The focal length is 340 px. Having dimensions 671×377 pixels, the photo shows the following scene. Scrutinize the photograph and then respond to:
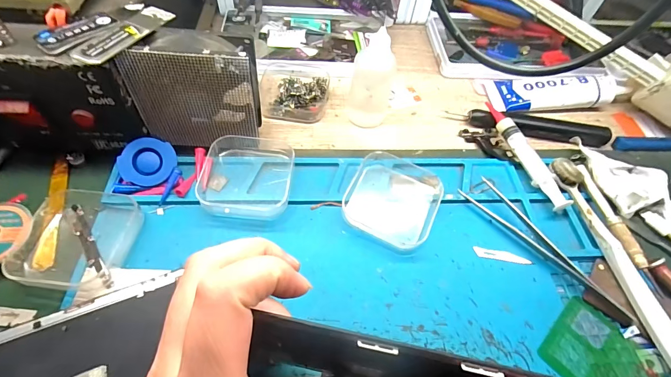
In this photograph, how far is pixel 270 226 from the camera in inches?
9.35

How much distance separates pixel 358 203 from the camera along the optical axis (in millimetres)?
247

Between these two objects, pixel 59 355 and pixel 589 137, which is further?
pixel 589 137

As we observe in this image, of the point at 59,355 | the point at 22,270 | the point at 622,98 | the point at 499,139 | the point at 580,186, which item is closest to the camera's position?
the point at 59,355

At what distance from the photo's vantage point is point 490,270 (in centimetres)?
22.9

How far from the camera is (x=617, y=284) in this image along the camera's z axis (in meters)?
0.226

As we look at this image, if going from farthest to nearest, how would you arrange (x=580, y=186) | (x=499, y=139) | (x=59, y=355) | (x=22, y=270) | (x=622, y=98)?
1. (x=622, y=98)
2. (x=499, y=139)
3. (x=580, y=186)
4. (x=22, y=270)
5. (x=59, y=355)

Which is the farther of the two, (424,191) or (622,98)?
(622,98)

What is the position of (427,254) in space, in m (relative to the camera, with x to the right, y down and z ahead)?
(0.063, 0.045, 0.232)

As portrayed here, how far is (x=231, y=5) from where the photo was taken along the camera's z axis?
36.9cm

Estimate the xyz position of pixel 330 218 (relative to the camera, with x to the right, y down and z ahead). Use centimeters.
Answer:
(-0.4, 2.2, 24.3)

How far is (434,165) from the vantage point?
0.276 m

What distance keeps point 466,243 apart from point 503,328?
0.192 ft

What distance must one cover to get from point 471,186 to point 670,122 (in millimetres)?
214

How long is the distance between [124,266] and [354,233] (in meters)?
0.149

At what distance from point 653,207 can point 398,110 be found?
0.705 feet

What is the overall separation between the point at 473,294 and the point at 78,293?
243mm

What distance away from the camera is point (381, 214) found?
9.68 inches

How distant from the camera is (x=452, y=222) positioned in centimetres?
24.8

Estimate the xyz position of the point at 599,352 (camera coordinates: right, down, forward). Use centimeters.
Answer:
(16.0, 9.9, 20.4)

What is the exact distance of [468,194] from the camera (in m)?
0.260

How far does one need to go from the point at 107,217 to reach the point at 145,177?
0.035m

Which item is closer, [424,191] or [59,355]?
[59,355]
